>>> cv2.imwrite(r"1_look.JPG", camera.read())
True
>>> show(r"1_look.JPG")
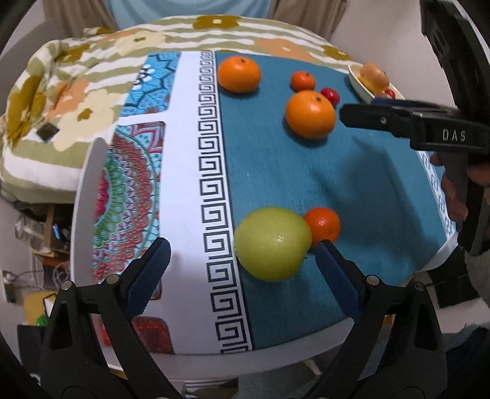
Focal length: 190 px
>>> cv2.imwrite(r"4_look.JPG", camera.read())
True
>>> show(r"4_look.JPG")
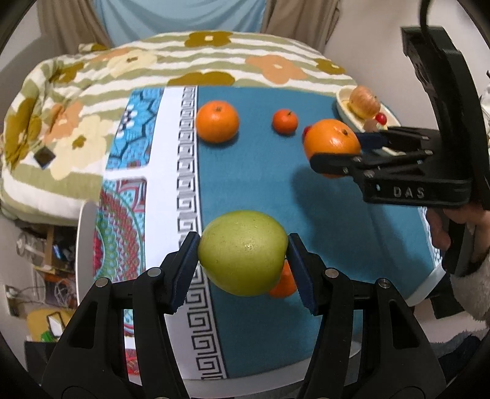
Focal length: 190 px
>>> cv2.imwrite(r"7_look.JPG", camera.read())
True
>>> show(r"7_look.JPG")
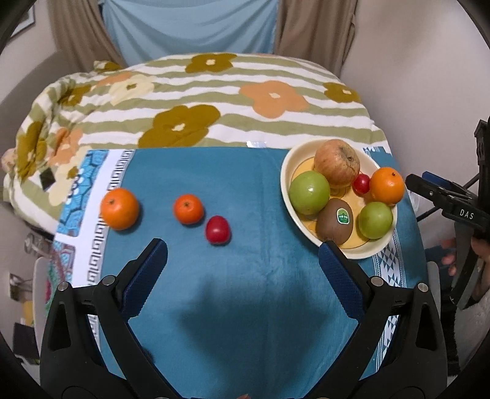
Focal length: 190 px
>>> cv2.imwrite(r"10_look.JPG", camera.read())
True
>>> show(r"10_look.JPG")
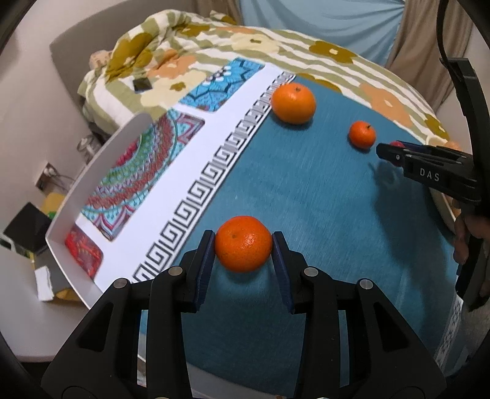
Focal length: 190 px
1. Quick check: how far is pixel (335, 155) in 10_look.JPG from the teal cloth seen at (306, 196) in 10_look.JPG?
7.3 centimeters
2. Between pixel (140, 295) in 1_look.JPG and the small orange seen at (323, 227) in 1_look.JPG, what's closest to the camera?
pixel (140, 295) in 1_look.JPG
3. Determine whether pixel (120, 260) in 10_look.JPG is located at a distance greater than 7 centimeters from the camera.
yes
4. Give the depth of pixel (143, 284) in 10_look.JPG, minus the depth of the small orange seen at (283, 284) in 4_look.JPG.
-8.0 centimeters
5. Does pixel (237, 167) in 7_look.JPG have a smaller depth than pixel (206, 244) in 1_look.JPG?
no
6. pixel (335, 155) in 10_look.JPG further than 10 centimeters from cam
yes
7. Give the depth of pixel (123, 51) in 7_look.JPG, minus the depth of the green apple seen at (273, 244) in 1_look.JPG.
86.1 centimeters
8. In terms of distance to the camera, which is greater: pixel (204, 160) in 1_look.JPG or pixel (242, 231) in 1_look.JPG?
pixel (204, 160) in 1_look.JPG
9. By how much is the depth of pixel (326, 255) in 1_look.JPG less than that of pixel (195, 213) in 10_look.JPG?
7.6 centimeters
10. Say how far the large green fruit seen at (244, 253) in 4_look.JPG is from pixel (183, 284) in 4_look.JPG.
3.4 centimeters
